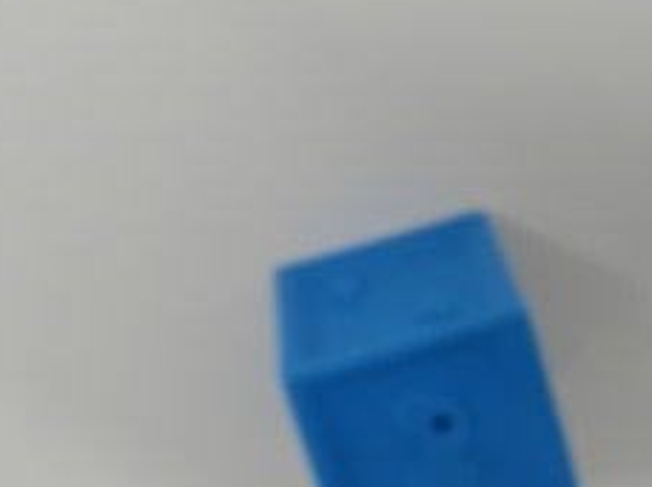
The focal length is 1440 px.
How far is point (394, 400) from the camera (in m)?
0.301
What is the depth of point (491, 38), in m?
0.326
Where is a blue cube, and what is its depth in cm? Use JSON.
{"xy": [408, 351], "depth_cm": 29.5}
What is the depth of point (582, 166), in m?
0.336
